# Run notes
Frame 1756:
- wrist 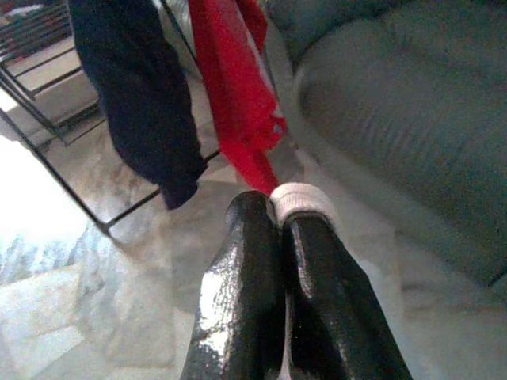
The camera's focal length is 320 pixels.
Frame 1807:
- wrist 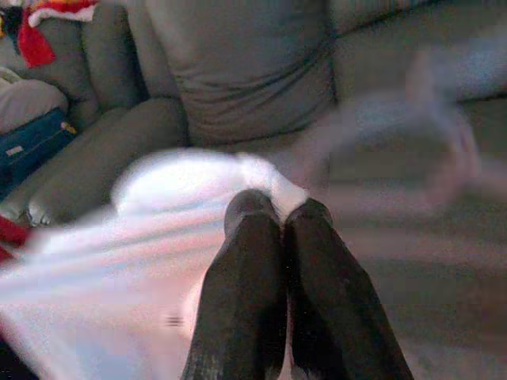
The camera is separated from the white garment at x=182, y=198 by 11.5cm.
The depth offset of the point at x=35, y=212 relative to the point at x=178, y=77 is -14.5cm.
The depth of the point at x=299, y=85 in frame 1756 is 66.2cm.
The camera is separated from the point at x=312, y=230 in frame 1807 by 7.4cm.
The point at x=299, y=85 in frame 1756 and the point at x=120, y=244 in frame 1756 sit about 70.9cm from each other.
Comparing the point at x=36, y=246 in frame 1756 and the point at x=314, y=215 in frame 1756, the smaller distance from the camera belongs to the point at x=314, y=215 in frame 1756.
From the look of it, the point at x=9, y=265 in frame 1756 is 102.9cm from the camera.
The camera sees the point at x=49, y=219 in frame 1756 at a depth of 113.0cm.
